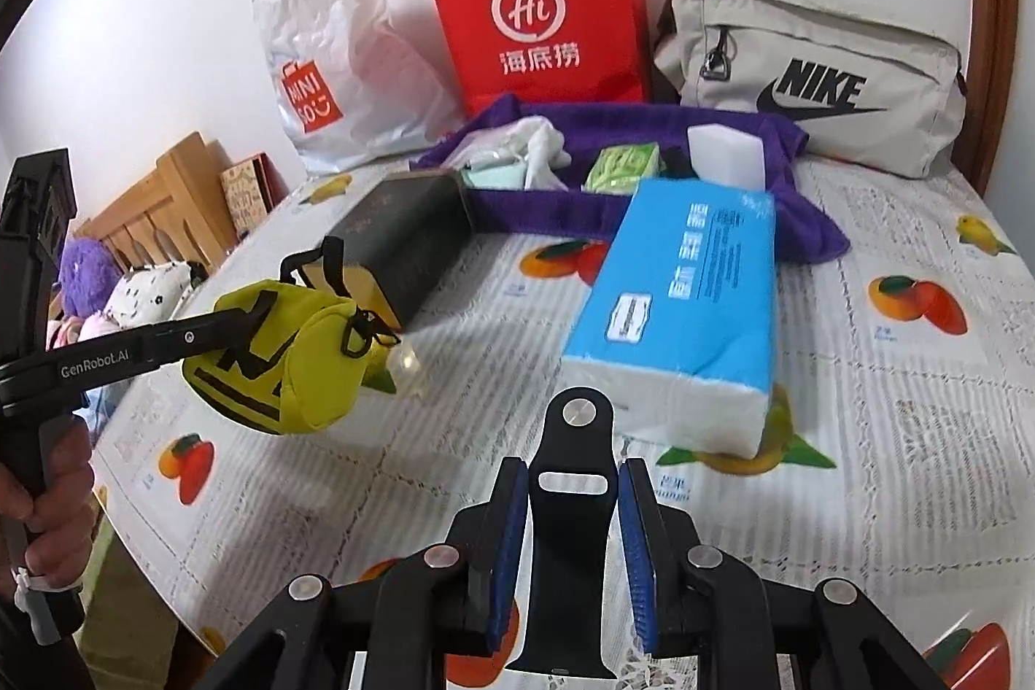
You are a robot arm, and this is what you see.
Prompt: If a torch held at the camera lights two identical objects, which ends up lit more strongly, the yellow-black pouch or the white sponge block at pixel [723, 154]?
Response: The yellow-black pouch

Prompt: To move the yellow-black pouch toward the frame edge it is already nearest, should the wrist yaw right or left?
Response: Right

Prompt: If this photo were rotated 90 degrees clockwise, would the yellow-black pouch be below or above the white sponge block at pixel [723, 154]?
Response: Above

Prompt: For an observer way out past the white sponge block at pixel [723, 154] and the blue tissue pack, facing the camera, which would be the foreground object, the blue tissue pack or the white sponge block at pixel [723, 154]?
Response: The white sponge block

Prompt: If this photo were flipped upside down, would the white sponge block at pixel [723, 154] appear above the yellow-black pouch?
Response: No

